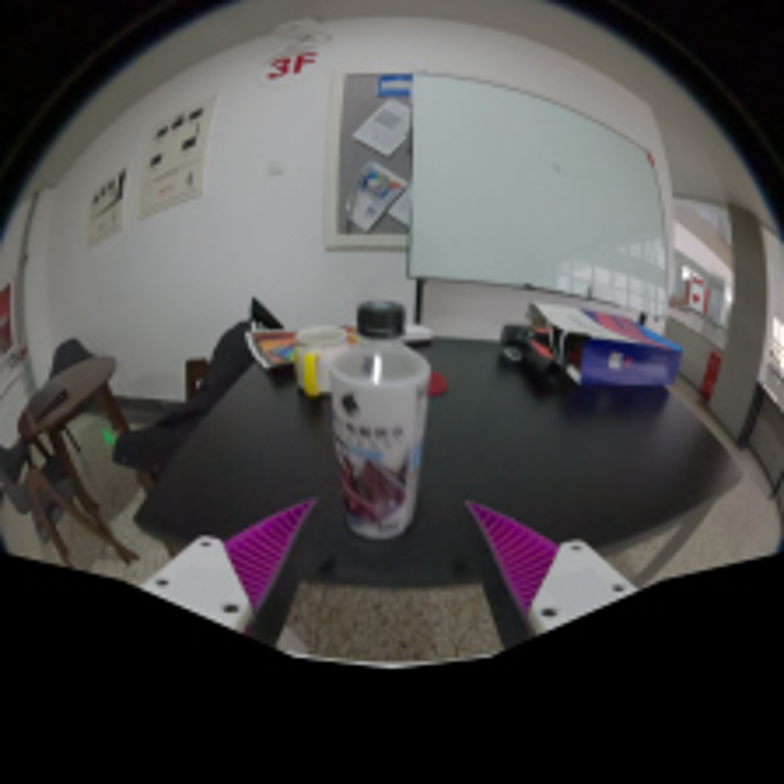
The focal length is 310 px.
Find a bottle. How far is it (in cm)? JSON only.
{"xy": [379, 386], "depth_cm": 17.7}
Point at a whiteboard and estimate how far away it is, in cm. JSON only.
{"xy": [509, 187], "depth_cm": 82.1}
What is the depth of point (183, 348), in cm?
153.4
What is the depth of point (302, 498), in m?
0.28
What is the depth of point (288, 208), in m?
1.21
